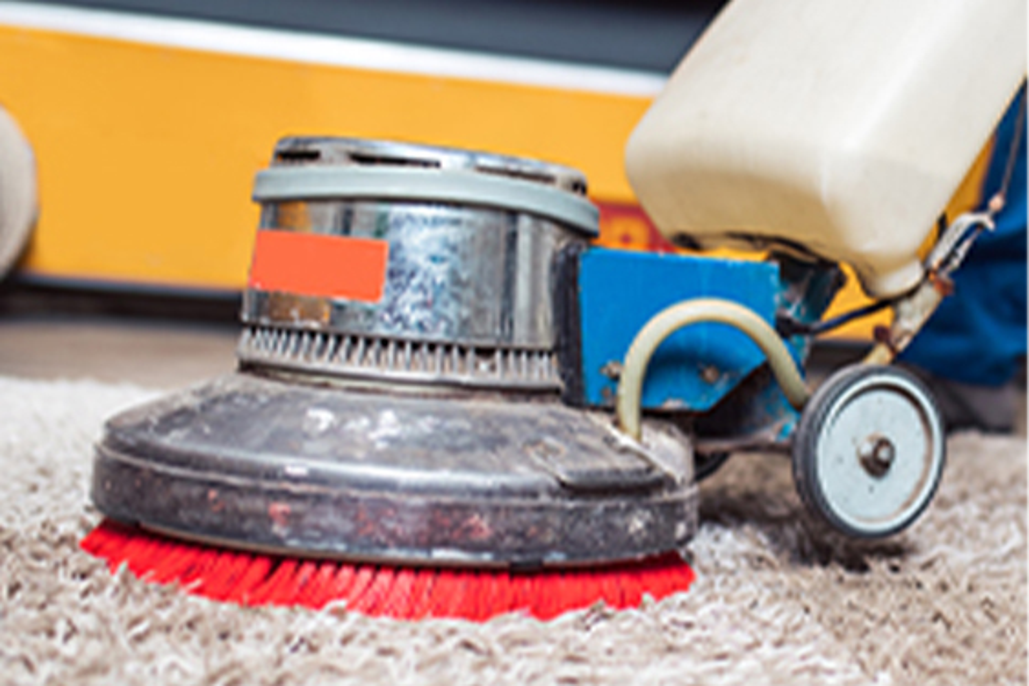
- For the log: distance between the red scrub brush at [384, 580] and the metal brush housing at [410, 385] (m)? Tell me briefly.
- Roughly 0.149 m in a straight line.
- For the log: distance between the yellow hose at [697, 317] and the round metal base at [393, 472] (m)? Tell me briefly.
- Roughly 0.264 m in a straight line.
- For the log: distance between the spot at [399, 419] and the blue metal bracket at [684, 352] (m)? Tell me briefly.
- Roughly 0.257 m in a straight line.
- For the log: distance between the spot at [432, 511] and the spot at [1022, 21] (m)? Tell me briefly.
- Roughly 0.586 m in a straight line.
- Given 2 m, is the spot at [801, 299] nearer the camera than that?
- yep
